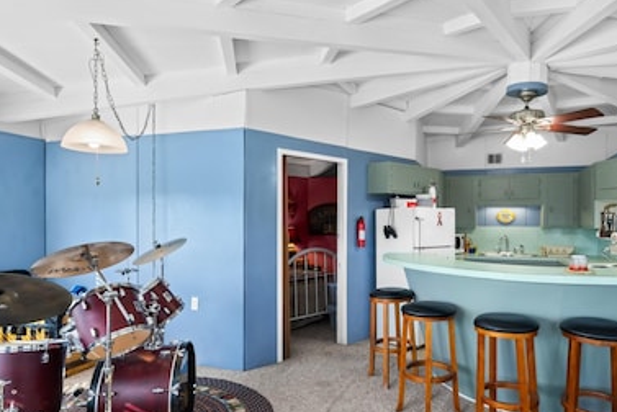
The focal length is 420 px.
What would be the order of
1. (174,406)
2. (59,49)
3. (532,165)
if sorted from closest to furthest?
(174,406) → (59,49) → (532,165)

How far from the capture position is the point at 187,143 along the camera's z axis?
164 inches

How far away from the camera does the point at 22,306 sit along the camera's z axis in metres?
2.05

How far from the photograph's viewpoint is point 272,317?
4.06 metres

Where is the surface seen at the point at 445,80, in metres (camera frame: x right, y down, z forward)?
(1.21, -1.08, 3.55)

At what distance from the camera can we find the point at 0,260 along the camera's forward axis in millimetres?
4552

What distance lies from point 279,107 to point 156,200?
152 centimetres

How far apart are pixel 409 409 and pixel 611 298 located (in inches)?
60.7

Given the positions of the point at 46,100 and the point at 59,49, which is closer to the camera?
the point at 59,49

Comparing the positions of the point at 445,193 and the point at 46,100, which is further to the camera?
the point at 445,193

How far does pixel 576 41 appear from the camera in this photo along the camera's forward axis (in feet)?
8.89

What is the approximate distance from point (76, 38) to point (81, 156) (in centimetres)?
191

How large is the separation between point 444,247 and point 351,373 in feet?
6.11

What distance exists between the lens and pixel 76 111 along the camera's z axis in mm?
4237

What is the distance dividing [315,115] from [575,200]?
12.7 ft

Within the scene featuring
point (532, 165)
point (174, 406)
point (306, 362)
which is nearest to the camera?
point (174, 406)

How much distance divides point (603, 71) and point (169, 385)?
3744 mm

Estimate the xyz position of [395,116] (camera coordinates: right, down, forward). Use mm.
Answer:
(1120, -1108, 5203)

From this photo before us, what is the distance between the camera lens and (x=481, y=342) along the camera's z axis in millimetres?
2307

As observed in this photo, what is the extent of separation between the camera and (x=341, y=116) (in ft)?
15.2

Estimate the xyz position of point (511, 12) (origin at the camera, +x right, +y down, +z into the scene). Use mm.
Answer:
(1223, -1153, 2423)

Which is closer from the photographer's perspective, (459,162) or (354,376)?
(354,376)

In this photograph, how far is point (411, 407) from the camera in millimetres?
2926
